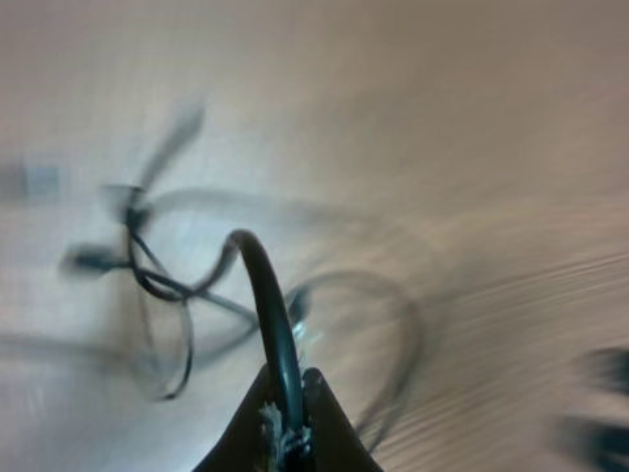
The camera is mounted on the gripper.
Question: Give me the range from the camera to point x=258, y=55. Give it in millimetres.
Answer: I'd say 364 mm.

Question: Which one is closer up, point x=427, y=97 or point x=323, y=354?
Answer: Point x=323, y=354 is in front.

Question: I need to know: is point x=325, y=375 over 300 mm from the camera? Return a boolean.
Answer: true

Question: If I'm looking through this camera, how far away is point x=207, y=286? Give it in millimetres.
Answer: Approximately 332 mm.

